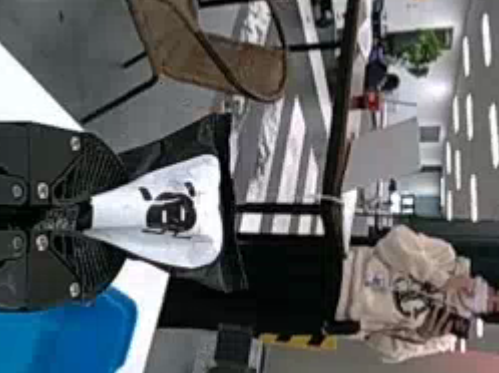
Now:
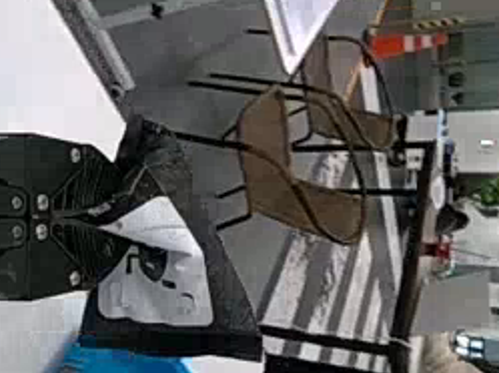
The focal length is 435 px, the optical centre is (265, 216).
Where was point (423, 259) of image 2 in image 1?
[353, 114]
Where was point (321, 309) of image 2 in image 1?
[258, 182]
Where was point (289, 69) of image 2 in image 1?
out of view
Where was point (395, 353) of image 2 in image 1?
[329, 212]
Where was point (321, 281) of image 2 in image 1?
[255, 155]
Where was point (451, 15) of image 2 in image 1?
out of view
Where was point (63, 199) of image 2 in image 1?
moved
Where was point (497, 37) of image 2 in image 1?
out of view
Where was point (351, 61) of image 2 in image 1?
out of view
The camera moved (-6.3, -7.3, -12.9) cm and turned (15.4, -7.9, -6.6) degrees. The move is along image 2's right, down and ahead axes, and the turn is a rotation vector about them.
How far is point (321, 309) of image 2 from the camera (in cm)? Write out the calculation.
Match in image 1: (258, 182)
Lens distortion: small
Without the rotation = (258, 182) rotated by (-15.4, 7.9, 6.6) degrees = (316, 303)
Shift in y = 303 - 309 = -6 px, too small to triangulate
Depth by eye ~ 359.5 cm
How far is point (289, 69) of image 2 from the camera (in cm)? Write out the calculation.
Match in image 1: out of view, so can't triangulate
Depth by eye ~ 111.4 cm
